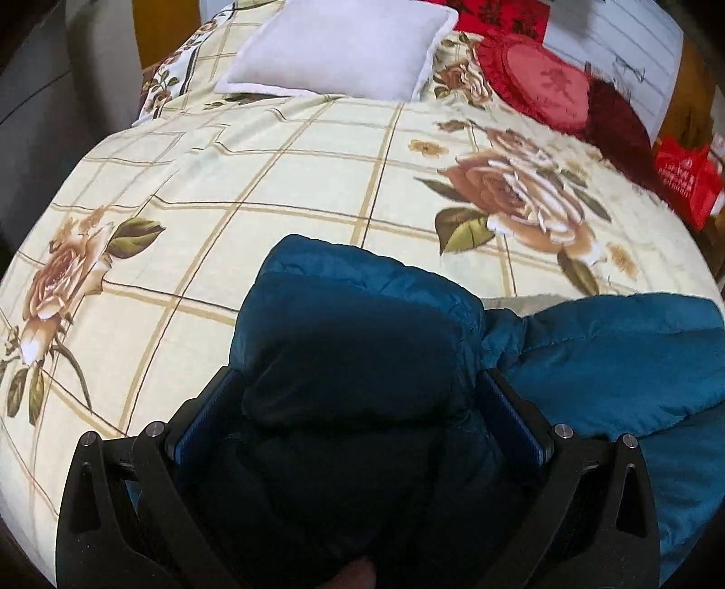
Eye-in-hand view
Q1. what depth is the spot at pixel (345,214) at
[millimetres] Answer in a sentence.
A1. From the lens, the spot at pixel (345,214) is about 202mm away.

Q2. Need depth of the spot at pixel (223,423) from the camera. [millimetres] Answer in a sentence.
A2. Seen from the camera, the spot at pixel (223,423) lies at a depth of 87mm.

Q3. What distance separates the spot at pixel (491,154) from the spot at pixel (537,255)? [millimetres] Answer in a sentence.
A3. Taking depth into account, the spot at pixel (491,154) and the spot at pixel (537,255) are 171mm apart.

Q4. is the spot at pixel (378,195) nearer to camera compared to the spot at pixel (491,154)
(yes/no)
A4. Yes

Q5. What's the camera's distance to the spot at pixel (464,168)? [millimetres] Answer in a sentence.
A5. The camera is separated from the spot at pixel (464,168) by 255mm.

Q6. the depth at the spot at pixel (537,255)? [millimetres] Answer in a sentence.
A6. Relative to the camera, the spot at pixel (537,255) sits at a depth of 190mm.

